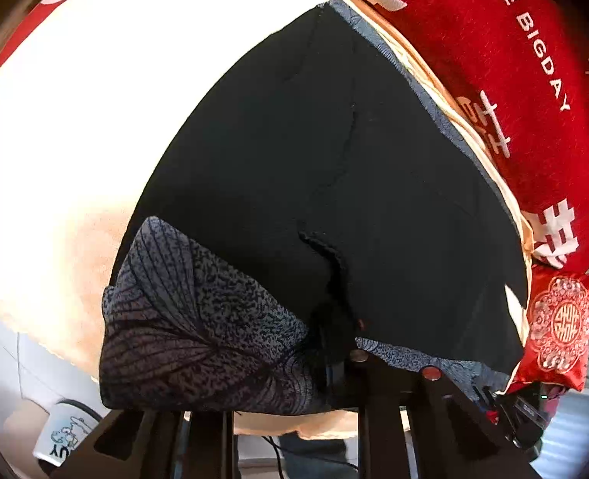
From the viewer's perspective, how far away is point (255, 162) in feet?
0.408

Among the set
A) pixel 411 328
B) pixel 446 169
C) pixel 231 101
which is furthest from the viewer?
pixel 446 169

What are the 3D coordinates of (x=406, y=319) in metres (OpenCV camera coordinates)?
(0.092, 0.064, 0.172)

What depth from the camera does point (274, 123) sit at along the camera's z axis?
13.1cm

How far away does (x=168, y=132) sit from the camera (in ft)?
0.357

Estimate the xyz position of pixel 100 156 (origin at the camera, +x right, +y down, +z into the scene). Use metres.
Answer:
(-0.104, -0.045, 0.090)

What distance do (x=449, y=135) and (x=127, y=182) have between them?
0.345 meters

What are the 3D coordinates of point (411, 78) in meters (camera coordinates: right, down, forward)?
(0.142, -0.198, 0.215)

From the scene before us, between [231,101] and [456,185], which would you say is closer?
[231,101]

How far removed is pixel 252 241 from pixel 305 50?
0.507 feet

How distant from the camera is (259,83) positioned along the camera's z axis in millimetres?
128

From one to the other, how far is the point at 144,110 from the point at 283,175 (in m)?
0.093

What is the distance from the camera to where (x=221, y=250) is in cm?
11.3

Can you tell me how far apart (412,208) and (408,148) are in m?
0.058

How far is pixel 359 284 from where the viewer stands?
6.00 inches

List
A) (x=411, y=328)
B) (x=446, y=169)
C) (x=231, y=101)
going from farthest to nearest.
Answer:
(x=446, y=169), (x=411, y=328), (x=231, y=101)

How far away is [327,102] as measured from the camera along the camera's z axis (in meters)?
0.148

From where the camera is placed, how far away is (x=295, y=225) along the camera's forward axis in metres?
0.133

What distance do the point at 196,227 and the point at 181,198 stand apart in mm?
16

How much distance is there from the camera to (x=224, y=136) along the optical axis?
0.118 meters

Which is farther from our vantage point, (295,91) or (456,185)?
(456,185)

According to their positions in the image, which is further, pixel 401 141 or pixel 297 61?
pixel 401 141

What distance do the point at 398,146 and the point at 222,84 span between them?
14.8 cm
